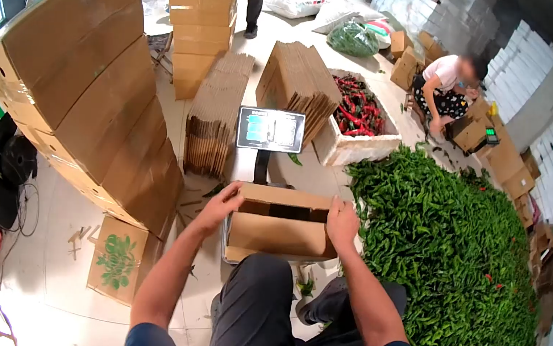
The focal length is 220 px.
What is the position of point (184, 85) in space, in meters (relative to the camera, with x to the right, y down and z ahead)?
(-0.490, -0.471, 1.056)

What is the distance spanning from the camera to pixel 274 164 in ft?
3.60

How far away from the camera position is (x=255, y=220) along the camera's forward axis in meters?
0.50

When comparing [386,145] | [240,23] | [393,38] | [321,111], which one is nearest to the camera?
[321,111]

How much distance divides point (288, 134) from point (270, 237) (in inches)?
15.70

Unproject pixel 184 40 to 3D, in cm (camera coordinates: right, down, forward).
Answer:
(-41.9, -61.0, 82.7)

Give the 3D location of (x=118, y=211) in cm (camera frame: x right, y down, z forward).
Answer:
(-47.5, 11.7, 54.0)

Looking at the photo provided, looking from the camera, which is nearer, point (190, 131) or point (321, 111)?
point (190, 131)

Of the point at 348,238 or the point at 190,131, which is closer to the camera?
the point at 348,238

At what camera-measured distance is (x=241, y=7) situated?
1586 millimetres

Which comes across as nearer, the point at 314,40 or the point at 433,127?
the point at 433,127

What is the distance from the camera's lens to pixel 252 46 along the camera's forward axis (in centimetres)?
160.8

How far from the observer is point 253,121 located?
753mm

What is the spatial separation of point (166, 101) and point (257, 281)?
1222 millimetres

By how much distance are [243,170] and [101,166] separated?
70.5 cm

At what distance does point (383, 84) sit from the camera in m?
1.73

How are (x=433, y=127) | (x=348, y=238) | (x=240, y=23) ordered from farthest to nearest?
(x=240, y=23) > (x=433, y=127) > (x=348, y=238)

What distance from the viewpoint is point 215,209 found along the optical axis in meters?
0.48

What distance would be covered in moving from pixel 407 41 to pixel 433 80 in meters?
1.00

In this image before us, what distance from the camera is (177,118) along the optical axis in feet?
3.95

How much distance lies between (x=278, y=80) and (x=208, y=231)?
0.77 m

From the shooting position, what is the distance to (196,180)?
0.98 meters

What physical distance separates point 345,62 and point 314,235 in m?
1.81
